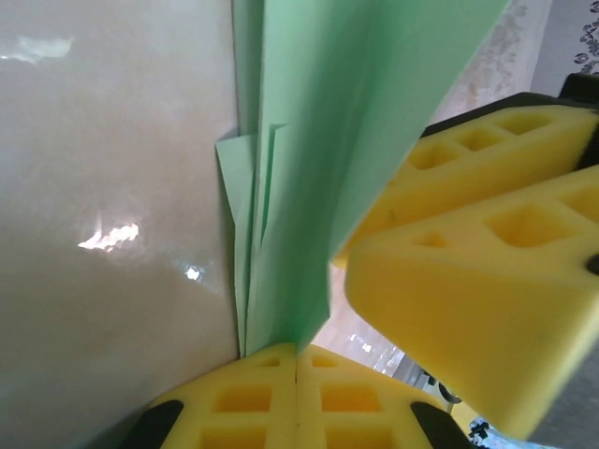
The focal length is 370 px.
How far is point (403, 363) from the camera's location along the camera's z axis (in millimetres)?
253

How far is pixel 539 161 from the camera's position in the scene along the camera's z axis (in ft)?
0.24

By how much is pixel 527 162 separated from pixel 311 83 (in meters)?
0.05

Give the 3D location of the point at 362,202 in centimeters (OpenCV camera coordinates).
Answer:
(1.3, -0.5, 7.0)

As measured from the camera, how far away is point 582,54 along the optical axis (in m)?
0.49

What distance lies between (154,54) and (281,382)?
59 mm

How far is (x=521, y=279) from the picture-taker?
49 millimetres

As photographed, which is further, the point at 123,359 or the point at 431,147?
the point at 431,147

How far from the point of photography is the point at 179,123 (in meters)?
0.05

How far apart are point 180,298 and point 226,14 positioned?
0.05 meters

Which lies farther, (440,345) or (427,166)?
(427,166)

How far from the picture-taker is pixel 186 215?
0.197 feet

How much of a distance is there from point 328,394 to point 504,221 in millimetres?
45

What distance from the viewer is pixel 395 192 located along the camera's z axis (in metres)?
0.07

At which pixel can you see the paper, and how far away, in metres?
(309, 187), 0.075 metres

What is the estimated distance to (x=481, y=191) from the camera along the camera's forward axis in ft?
0.24

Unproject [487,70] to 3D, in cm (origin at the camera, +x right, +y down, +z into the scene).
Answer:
(11.9, -9.7, 22.4)
